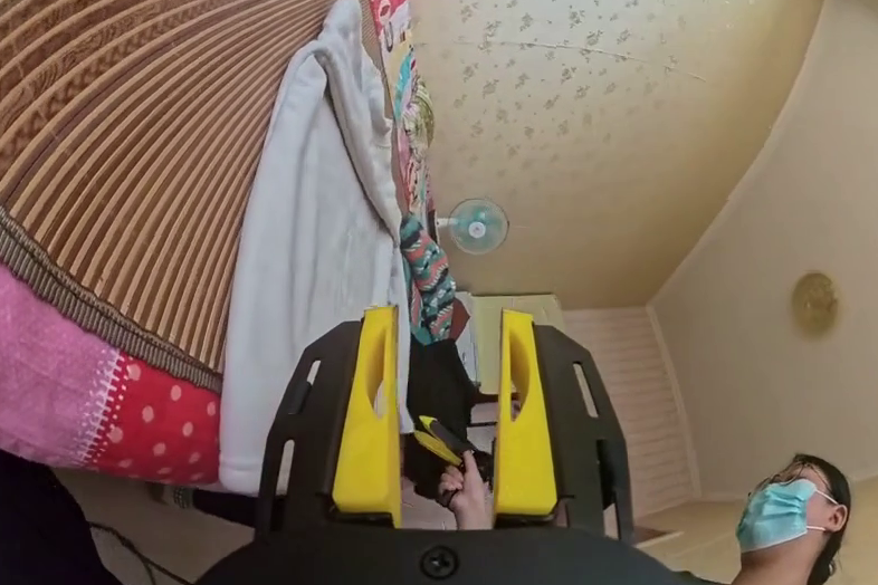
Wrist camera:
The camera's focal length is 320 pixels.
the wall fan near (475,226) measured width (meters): 0.4
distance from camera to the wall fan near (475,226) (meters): 2.1
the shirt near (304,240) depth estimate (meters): 0.3
